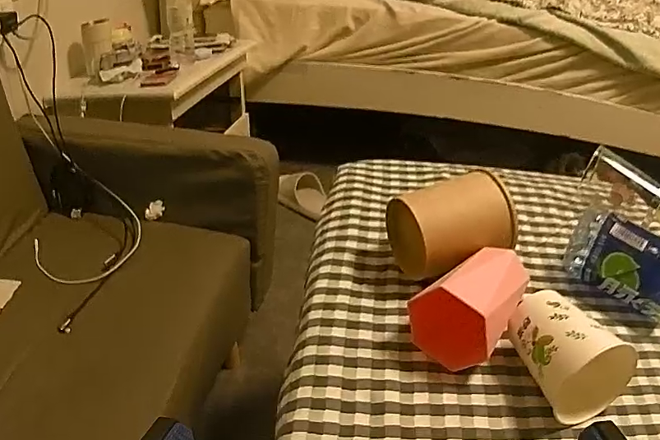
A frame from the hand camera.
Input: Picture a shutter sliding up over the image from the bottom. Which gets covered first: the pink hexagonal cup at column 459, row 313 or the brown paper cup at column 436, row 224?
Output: the pink hexagonal cup
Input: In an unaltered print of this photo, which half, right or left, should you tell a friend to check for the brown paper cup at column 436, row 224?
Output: right
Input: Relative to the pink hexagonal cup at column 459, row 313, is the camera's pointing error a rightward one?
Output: no
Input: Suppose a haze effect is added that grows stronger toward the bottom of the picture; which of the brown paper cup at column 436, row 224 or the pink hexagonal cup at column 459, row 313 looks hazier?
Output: the pink hexagonal cup
